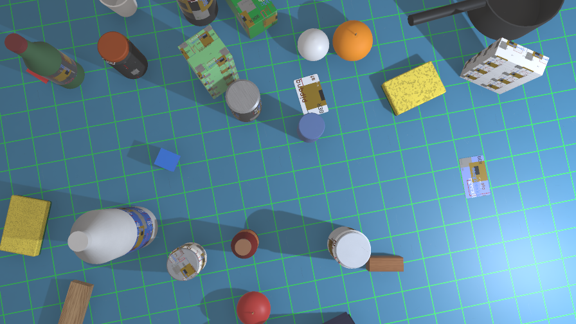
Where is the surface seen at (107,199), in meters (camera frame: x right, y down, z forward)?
(-0.380, 0.079, 1.047)

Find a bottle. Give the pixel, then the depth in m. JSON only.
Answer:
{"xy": [245, 243], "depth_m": 0.927}

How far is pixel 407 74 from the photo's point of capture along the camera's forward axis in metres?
1.051

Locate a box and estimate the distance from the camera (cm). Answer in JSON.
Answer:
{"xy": [210, 61], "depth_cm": 86.9}

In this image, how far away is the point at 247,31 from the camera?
3.412ft

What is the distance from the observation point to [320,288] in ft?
3.430

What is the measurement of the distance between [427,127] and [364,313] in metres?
0.417

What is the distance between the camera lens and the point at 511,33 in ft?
3.404

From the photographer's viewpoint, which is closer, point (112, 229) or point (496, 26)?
point (112, 229)

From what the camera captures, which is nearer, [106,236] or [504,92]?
[106,236]

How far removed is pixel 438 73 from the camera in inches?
42.58

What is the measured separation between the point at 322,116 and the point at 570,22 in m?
0.588

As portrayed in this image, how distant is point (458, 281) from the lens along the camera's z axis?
41.47 inches

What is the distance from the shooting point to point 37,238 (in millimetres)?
1013

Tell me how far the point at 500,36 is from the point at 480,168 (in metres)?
0.286

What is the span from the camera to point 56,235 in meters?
1.039

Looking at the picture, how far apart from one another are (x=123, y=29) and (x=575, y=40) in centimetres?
98.5

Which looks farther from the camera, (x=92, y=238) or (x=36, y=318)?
(x=36, y=318)

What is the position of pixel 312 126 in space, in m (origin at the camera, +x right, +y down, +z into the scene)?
(0.048, -0.070, 0.991)
